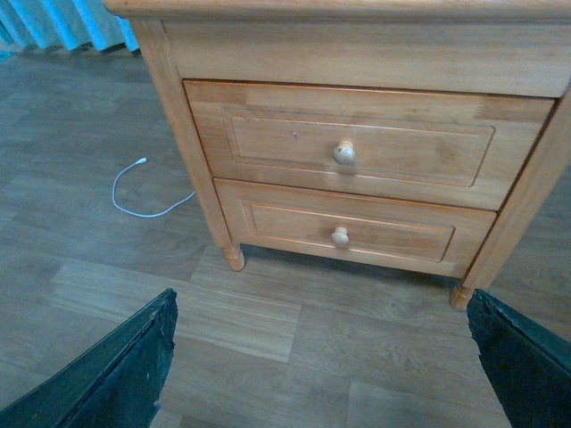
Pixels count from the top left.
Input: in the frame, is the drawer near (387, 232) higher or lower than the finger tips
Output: Higher.
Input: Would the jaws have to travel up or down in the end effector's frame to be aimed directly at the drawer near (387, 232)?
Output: Down.
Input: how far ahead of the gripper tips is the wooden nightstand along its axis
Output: 30.1 cm.
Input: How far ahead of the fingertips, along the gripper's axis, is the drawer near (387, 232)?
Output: 34.7 cm.
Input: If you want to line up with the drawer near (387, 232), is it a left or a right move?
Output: Right.
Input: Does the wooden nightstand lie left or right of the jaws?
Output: Right.
